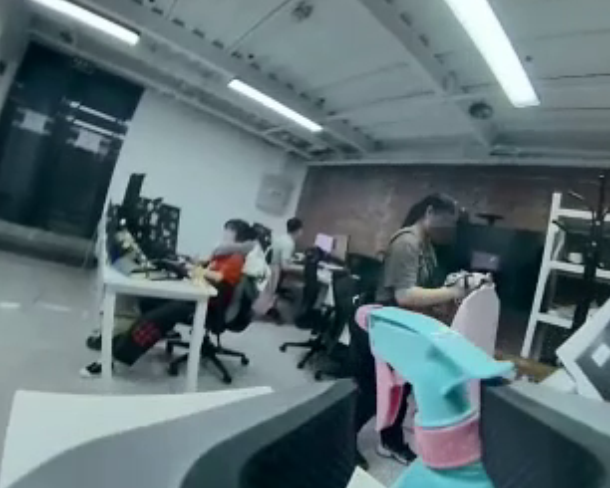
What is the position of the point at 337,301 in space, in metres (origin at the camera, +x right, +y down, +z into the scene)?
(0.237, 0.441, 2.300)

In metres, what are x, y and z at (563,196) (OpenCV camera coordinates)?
(2.382, -0.470, 2.106)

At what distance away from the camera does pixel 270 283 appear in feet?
8.378

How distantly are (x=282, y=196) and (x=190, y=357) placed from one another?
159.40 inches

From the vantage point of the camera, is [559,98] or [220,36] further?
[220,36]

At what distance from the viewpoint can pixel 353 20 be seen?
2.051 metres

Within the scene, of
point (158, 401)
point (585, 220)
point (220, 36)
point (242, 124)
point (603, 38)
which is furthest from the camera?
point (242, 124)

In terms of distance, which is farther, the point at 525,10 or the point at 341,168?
the point at 341,168

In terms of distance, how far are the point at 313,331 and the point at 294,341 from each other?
435mm

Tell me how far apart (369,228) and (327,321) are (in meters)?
1.730

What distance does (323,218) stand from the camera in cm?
497.4

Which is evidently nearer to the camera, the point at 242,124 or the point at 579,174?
the point at 579,174

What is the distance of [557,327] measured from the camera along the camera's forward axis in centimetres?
174.8

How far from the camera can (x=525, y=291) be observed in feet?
6.773

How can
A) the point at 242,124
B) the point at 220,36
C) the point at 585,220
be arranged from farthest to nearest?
the point at 242,124 → the point at 220,36 → the point at 585,220

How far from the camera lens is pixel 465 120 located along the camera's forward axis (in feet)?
7.869

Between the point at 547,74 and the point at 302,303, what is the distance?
3.066 meters

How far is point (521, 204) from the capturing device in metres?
2.458

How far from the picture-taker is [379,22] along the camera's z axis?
5.548ft

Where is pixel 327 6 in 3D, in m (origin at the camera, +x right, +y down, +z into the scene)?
(0.045, -1.812, 2.005)

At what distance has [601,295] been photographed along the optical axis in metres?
1.625

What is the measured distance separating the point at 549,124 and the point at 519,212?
96.1 cm

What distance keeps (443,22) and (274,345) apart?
3293mm
